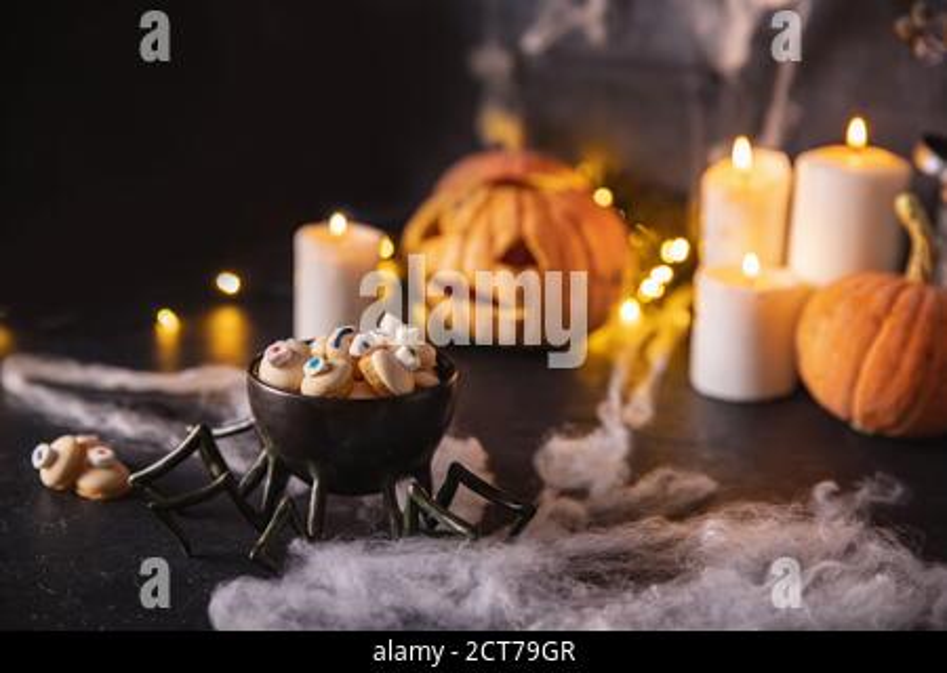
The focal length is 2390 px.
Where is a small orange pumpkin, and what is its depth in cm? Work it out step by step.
Location: (520, 226)
Opposite edges: (424, 202), (628, 251)
Size in the image = √((628 - 424)² + (251 - 202)²) = 210 px
Real size ≈ 13.7 cm
Depth = focal length · real size / size in the image = 2390 · 13.7 / 210 = 155.9 cm
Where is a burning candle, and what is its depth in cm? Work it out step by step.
Location: (847, 209)
Opposite edges: (828, 282), (863, 120)
Size in the image = √((863 - 828)² + (282 - 120)²) = 166 px
Real size ≈ 10.5 cm
Depth = focal length · real size / size in the image = 2390 · 10.5 / 166 = 151.2 cm
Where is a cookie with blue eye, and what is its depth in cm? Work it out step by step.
Location: (386, 373)
Opposite edges: (363, 358), (413, 390)
Size in the image = √((413 - 363)² + (390 - 358)²) = 59 px
Real size ≈ 2.9 cm
Depth = focal length · real size / size in the image = 2390 · 2.9 / 59 = 117.5 cm
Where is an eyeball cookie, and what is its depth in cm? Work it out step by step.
Location: (59, 461)
Opposite edges: (41, 480), (81, 442)
Size in the image = √((81 - 41)² + (480 - 442)²) = 55 px
Real size ≈ 2.9 cm
Depth = focal length · real size / size in the image = 2390 · 2.9 / 55 = 126.0 cm
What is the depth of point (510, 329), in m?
1.526
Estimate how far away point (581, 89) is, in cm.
178.4
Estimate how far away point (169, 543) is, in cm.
121.7
